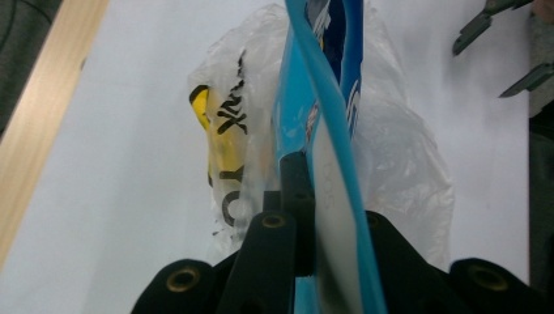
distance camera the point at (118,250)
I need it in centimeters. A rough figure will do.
~28 centimetres.

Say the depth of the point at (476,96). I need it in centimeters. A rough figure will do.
~31 centimetres.

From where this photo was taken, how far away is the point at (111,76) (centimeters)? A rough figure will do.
~33 centimetres.

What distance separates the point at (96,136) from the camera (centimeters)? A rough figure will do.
~31 centimetres.

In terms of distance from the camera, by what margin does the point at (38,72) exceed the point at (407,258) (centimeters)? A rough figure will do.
~29 centimetres.

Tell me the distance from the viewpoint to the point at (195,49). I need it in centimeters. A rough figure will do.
~33 centimetres.

